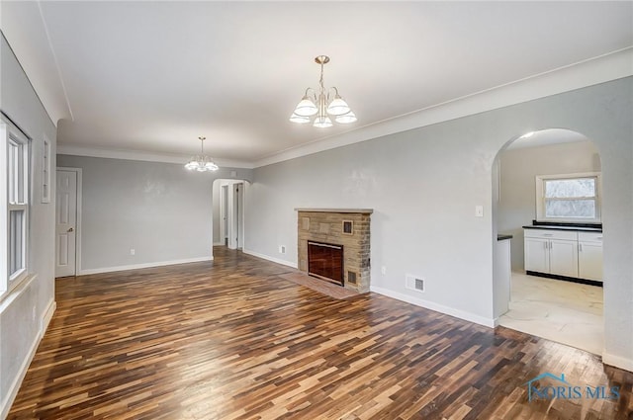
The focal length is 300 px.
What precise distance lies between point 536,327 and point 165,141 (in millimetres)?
6258

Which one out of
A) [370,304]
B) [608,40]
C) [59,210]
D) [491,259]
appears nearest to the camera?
[608,40]

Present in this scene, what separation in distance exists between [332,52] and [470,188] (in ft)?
7.40

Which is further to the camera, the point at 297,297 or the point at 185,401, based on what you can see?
the point at 297,297

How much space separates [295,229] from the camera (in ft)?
21.6

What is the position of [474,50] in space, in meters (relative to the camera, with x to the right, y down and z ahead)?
(1.26, -1.27, 2.42)

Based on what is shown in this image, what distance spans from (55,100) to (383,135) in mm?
4108

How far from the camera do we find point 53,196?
153 inches

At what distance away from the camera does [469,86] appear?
314 cm

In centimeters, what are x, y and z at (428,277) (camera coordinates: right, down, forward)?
(148, 89, 401)

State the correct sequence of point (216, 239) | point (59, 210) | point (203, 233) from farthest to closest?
point (216, 239) > point (203, 233) > point (59, 210)

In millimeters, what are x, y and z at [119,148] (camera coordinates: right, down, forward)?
(-4047, -1258, 6234)

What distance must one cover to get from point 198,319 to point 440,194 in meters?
3.34

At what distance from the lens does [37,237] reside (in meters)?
2.91

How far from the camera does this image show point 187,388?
7.33 ft

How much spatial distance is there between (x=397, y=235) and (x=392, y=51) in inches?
104

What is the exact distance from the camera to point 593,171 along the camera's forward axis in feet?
17.6

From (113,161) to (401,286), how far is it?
20.3 feet

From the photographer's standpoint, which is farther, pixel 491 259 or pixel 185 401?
pixel 491 259

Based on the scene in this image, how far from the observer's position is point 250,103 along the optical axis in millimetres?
3604

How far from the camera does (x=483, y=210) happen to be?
3443mm

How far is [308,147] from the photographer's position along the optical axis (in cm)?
616
